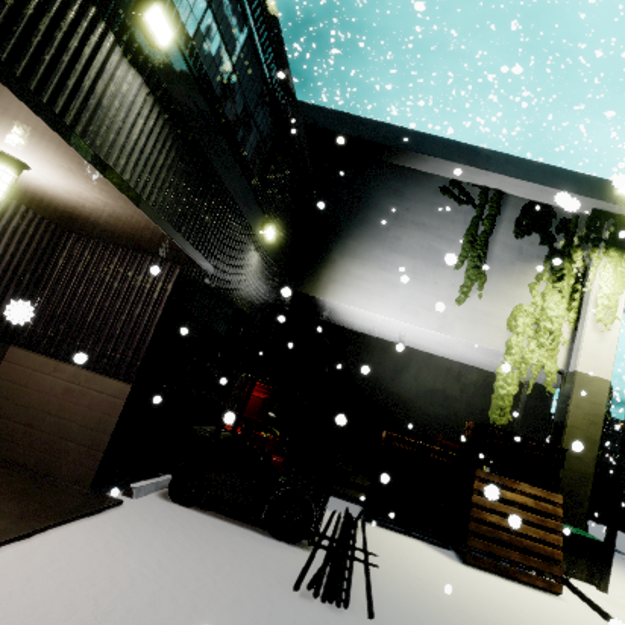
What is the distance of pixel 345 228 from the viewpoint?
597 inches

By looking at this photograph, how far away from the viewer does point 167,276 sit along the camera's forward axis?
7.69 meters

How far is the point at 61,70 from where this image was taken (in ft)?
14.4

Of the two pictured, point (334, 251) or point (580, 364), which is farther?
point (334, 251)

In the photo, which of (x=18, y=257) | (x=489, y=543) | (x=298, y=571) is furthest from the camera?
(x=489, y=543)

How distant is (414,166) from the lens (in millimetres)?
15157

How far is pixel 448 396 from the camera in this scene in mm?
17570

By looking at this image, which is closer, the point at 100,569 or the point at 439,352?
the point at 100,569

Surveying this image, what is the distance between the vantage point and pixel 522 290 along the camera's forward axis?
14.1m

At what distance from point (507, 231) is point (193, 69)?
11.3 m

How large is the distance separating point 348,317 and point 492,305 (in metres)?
4.81

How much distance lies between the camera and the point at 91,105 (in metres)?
4.85

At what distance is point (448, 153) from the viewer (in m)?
14.2

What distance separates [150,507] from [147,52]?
19.7 feet

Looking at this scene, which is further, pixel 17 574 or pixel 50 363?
pixel 50 363

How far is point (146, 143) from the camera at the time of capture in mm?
5862

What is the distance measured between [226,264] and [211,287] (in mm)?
529

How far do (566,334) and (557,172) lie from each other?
484cm

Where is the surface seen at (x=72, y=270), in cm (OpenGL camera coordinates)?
(-367, 67, -789)

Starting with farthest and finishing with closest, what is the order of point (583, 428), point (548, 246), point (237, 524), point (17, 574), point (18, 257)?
point (548, 246) > point (583, 428) > point (237, 524) > point (18, 257) > point (17, 574)

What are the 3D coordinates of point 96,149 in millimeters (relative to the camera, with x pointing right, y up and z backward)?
(-2172, 1679, -5107)

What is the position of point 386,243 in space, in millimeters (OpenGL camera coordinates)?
(2358, 2186, -14899)

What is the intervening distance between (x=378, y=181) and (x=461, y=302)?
474 centimetres
